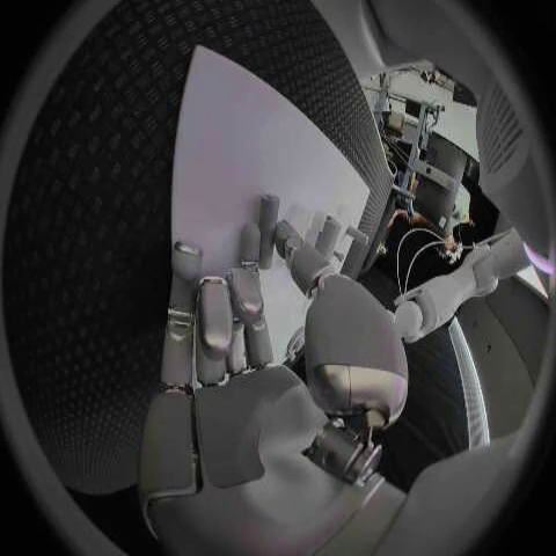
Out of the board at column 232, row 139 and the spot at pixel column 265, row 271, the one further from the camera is the spot at pixel column 265, row 271.
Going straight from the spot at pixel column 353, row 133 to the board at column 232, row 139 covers 0.19 m.
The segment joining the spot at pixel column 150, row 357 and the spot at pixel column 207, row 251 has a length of 0.09 m.
